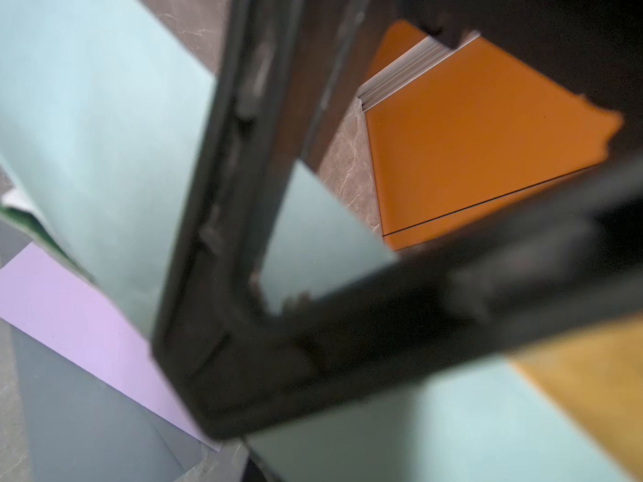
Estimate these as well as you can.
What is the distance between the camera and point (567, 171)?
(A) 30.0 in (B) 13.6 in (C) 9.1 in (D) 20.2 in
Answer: (D)
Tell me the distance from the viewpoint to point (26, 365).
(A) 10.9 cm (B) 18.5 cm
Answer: (B)
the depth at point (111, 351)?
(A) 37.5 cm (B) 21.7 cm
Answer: (B)
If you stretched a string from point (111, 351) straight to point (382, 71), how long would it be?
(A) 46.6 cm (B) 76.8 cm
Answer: (B)
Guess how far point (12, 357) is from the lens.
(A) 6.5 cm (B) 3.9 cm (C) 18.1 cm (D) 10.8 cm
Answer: (C)
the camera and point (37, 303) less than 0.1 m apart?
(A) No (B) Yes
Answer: (A)
